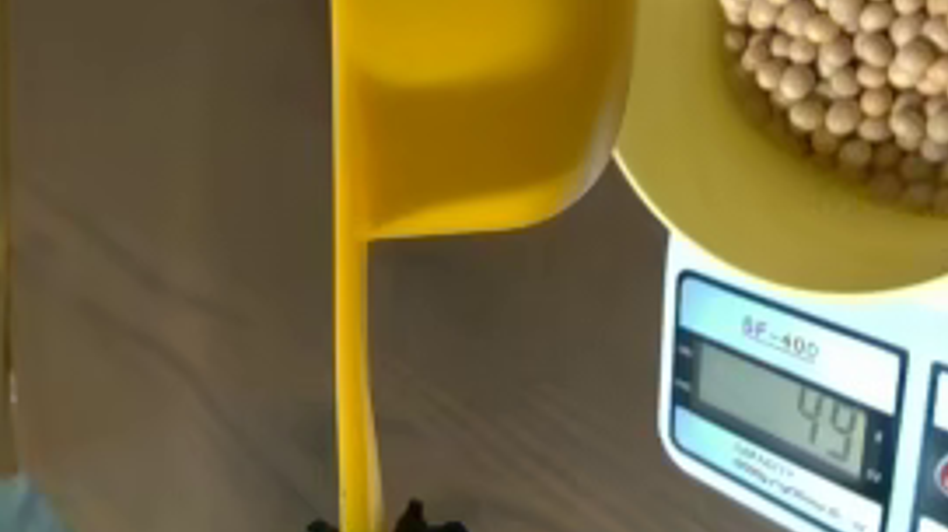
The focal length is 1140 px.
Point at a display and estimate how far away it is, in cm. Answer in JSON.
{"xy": [767, 400], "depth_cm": 29.2}
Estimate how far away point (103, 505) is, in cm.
80.6
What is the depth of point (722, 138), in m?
0.242
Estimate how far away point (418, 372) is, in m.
0.458
